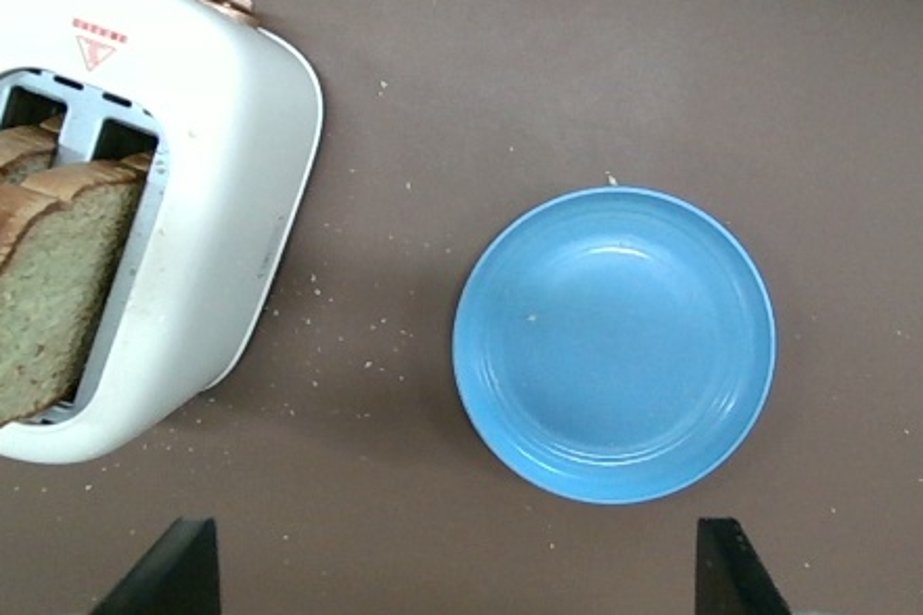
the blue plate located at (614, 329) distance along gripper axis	34.8 centimeters
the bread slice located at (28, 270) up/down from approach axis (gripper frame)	Up: 3.5 centimeters
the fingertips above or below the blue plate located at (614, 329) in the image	Below
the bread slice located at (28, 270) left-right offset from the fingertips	Left: 16.9 centimeters
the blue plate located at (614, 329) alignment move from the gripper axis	Right: 7.5 centimeters; down: 3.2 centimeters
